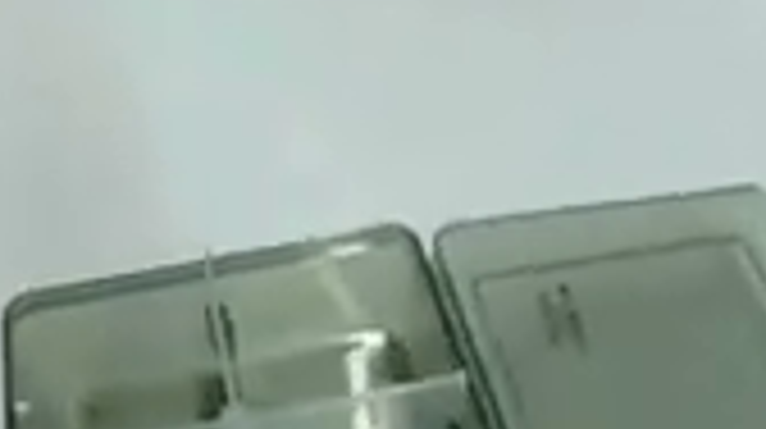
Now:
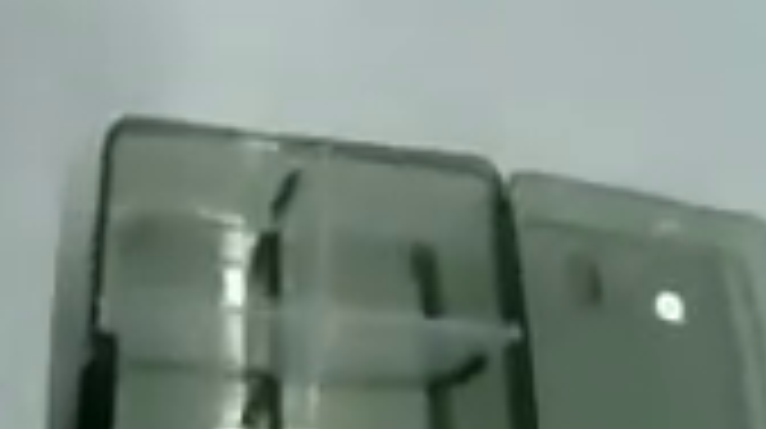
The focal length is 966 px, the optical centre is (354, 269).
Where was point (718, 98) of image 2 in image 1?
[677, 92]
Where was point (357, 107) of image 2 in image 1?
[286, 227]
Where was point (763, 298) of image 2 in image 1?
out of view
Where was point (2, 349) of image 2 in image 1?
out of view
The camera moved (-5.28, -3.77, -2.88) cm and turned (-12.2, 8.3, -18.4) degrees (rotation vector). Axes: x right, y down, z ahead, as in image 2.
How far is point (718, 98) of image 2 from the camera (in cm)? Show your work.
Match in image 1: (677, 92)
Lens distortion: too large to triangulate
Estimated depth ~ 39.3 cm
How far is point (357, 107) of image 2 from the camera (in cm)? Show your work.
Match in image 1: (286, 227)
Lens distortion: small
Corrected for the turn = (286, 227) rotated by (12.2, -8.3, 18.4) degrees = (192, -28)
Parallax in x = 192 - 357 = -165 px
Pixels from centre = 192 - 354 = -162 px
Depth = (focal length * move right - pixels from centre * move ahead) / parallax = (966 * (-5.28) - (-162) * (-2.88)) / (-165) = (-5100.48 - 466.56) / (-165) = -5567.04 / (-165) = 33.7 cm
